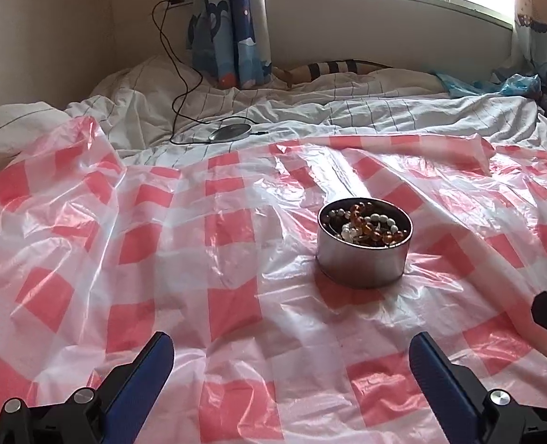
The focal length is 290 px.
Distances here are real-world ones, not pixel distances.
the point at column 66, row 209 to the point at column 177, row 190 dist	19.0 cm
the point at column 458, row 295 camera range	23.6 cm
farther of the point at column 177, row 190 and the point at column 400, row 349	the point at column 177, row 190
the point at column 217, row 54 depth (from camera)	79.3 cm
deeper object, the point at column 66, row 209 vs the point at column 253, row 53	the point at column 253, row 53
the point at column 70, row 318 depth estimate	22.6 cm
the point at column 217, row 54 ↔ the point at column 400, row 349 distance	90.3 cm
